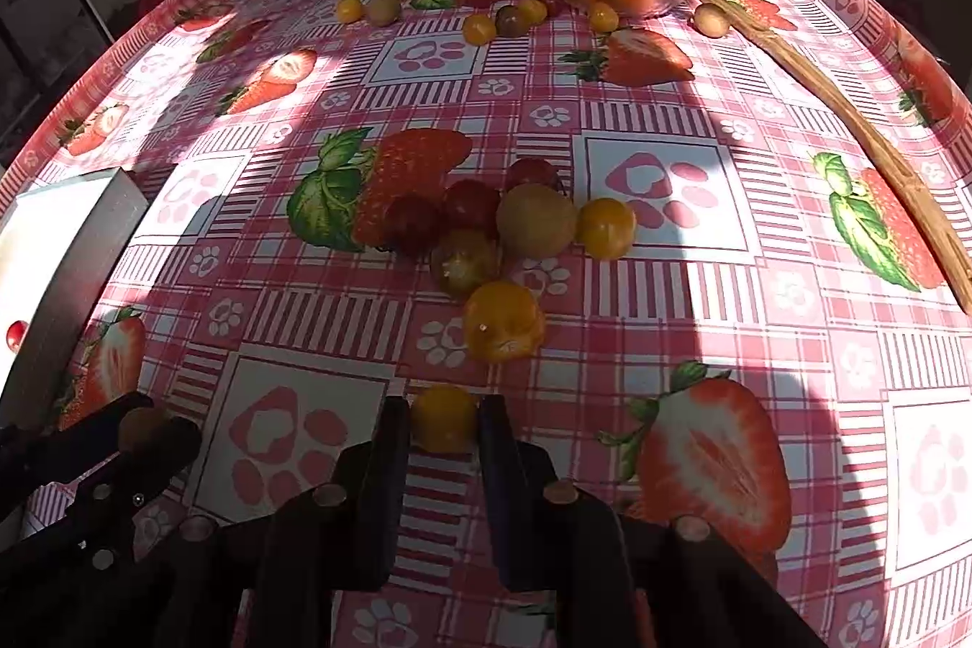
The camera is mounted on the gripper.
Does the larger orange-yellow tomato near column 503, row 320 have a width larger than 50 mm? -> no
How far is the small yellow tomato near column 444, row 416 located from the larger orange-yellow tomato near column 503, row 320 (millimetres)? -> about 31 mm
